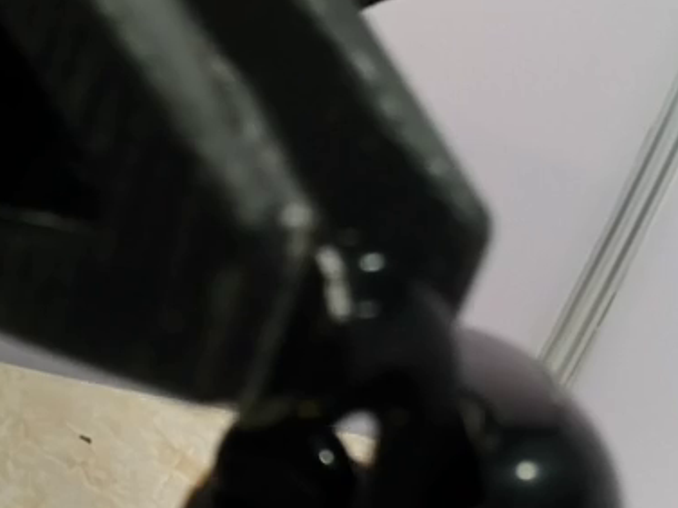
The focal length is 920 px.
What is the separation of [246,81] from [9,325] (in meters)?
0.03

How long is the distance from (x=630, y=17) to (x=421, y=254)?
0.88m

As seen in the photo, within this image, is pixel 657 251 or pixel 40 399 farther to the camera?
pixel 657 251

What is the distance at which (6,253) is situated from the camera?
0.07 meters

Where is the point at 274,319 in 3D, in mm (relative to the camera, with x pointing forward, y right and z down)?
(57, -4, 4)

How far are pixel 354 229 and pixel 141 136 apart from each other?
0.02 m

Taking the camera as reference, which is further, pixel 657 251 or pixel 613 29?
pixel 657 251

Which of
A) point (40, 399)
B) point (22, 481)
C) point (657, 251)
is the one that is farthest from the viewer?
point (657, 251)

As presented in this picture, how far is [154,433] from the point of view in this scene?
743mm

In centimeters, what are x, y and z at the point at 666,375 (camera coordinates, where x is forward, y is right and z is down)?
(87.5, 31.9, 12.0)

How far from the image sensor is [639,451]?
88.2 centimetres

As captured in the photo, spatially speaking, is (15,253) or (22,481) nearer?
(15,253)

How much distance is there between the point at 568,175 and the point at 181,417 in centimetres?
44.8

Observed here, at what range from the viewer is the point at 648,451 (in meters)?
0.87

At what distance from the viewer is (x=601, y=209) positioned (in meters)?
0.95

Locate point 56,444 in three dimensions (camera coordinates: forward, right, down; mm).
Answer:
(669, -211, 145)

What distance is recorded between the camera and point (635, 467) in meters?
0.88

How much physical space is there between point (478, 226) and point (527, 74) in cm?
81.7

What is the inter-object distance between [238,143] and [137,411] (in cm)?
73.5

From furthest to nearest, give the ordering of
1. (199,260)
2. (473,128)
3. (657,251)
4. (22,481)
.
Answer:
(657,251) > (473,128) > (22,481) > (199,260)

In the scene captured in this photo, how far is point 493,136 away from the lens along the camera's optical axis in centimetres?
86.5

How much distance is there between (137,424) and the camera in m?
0.75

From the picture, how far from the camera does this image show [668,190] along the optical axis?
929mm
